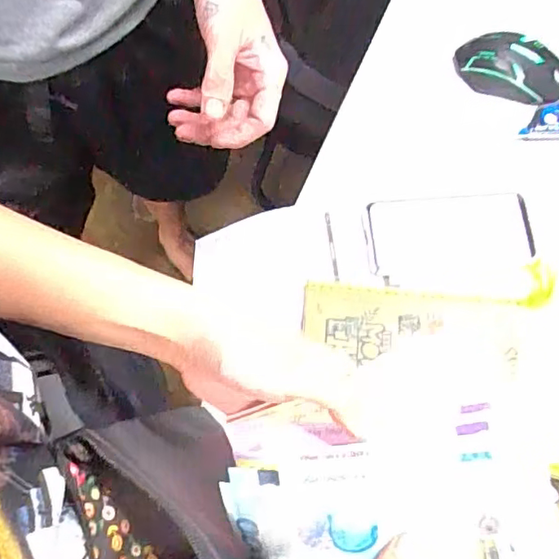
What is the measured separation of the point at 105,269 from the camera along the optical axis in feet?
0.970

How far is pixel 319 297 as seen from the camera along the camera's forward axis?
0.509 metres

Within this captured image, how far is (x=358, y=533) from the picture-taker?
28.1cm

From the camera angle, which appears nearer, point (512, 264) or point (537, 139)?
point (512, 264)

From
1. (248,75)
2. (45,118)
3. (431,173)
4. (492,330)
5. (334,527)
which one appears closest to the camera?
(334,527)

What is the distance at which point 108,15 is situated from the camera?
1.797 ft

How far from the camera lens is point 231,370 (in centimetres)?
27.1

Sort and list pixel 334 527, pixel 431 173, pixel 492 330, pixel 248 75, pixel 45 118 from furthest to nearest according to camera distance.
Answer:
pixel 45 118, pixel 431 173, pixel 492 330, pixel 248 75, pixel 334 527

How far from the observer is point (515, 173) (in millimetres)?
557

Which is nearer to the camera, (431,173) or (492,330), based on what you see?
(492,330)

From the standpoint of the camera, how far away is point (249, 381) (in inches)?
10.62

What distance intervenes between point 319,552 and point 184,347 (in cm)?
12.5

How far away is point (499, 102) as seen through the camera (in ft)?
1.943

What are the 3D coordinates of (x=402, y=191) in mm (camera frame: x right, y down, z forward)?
(120, -86, 544)

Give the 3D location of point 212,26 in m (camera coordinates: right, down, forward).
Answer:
(-0.045, -0.172, 0.390)

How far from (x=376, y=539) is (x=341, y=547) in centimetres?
1.9

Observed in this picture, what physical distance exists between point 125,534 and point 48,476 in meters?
0.072

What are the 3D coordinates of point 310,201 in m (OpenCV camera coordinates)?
(0.031, -0.075, 0.544)

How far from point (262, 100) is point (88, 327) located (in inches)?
8.47

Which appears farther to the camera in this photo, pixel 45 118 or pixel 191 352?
pixel 45 118

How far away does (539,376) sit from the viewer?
489 mm

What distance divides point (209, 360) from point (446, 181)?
363mm

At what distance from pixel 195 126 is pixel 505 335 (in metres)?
0.321
